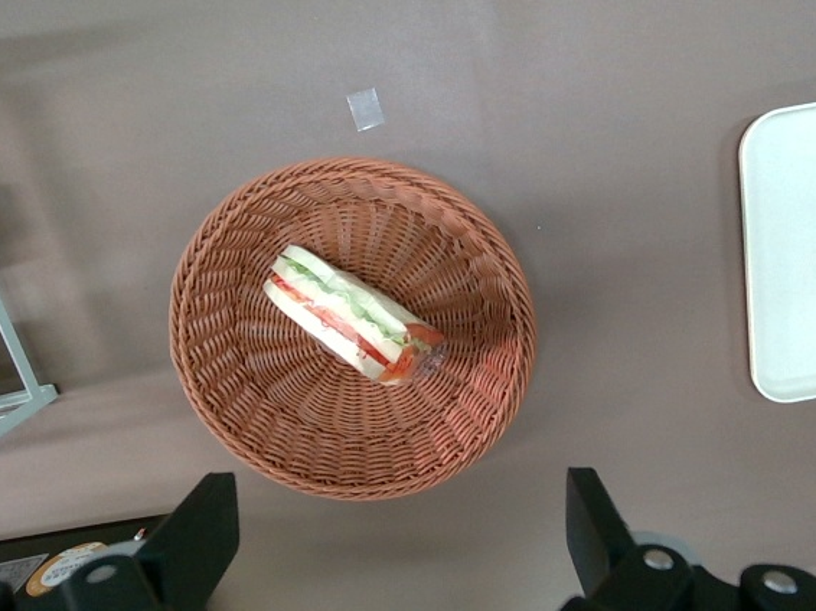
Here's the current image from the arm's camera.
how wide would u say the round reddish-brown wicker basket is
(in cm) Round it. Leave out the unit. 29
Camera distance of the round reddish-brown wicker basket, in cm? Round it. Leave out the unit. 50
